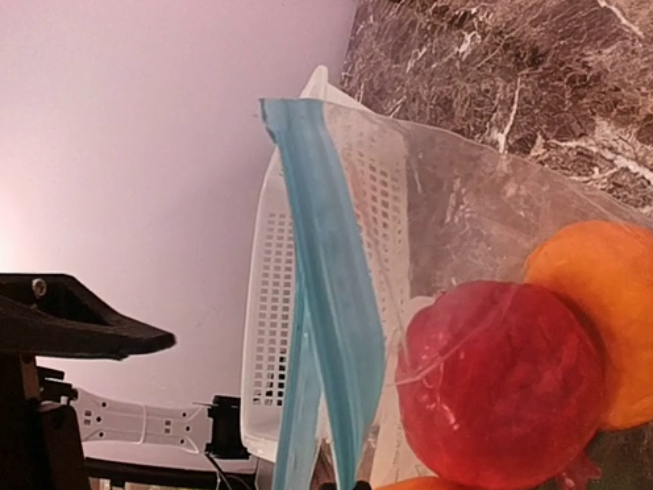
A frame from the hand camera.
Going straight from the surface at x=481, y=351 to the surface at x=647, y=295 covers 2.5 inches.
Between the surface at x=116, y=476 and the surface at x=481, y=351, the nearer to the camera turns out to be the surface at x=481, y=351.
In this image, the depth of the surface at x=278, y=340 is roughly 21.1 inches.
